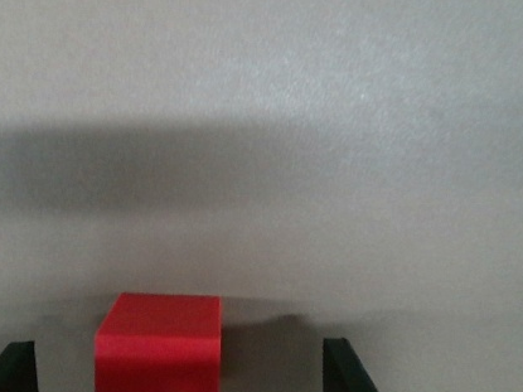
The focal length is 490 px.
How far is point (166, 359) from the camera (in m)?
0.13
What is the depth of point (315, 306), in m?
0.16
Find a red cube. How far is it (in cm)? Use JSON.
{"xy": [159, 371], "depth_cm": 13.0}
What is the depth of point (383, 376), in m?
0.16
